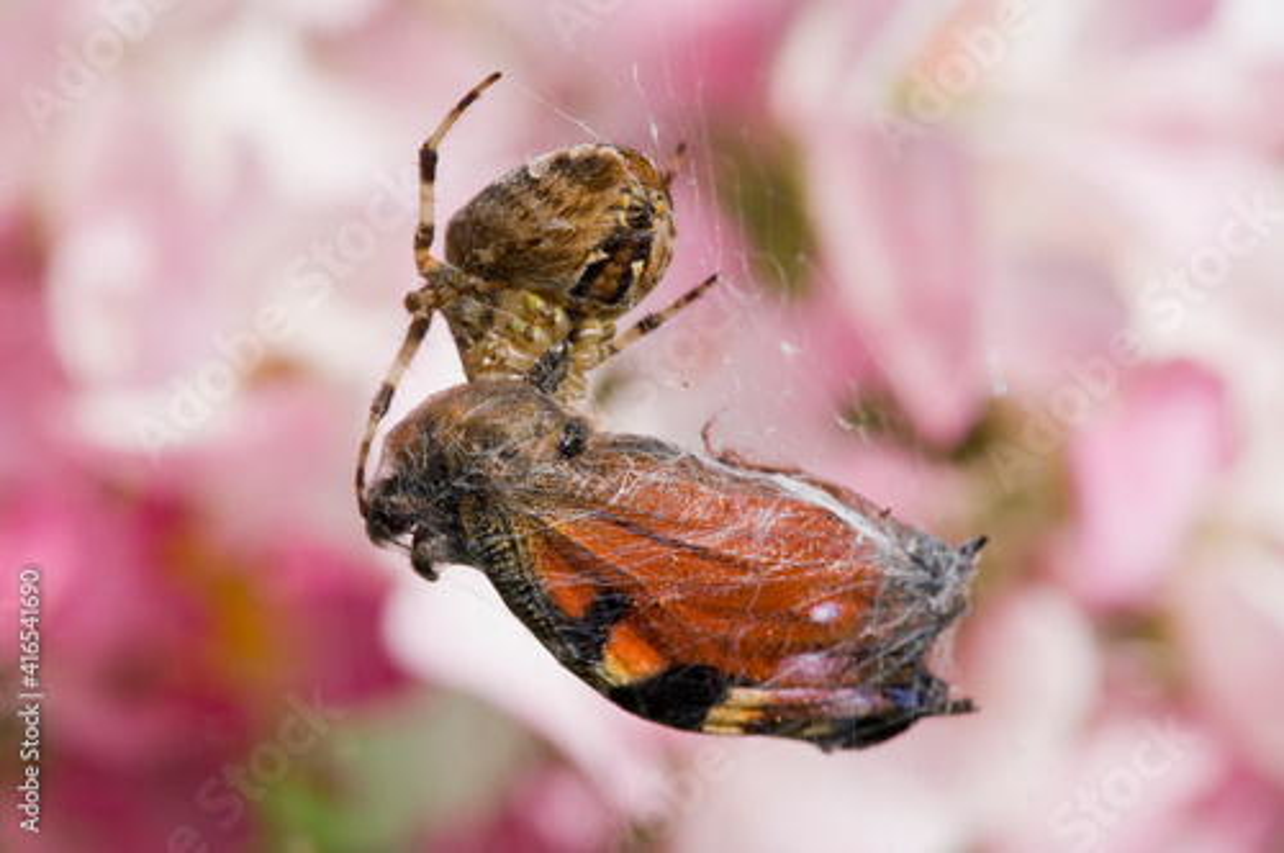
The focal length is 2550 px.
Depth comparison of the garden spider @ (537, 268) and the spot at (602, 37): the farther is the spot at (602, 37).
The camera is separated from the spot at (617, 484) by 10.4 cm.
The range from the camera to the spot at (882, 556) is 10.7 cm.
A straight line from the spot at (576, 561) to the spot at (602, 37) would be 6.2 cm long.
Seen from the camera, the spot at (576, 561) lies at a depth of 10.5 cm.
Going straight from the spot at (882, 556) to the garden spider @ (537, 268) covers 1.9 cm.
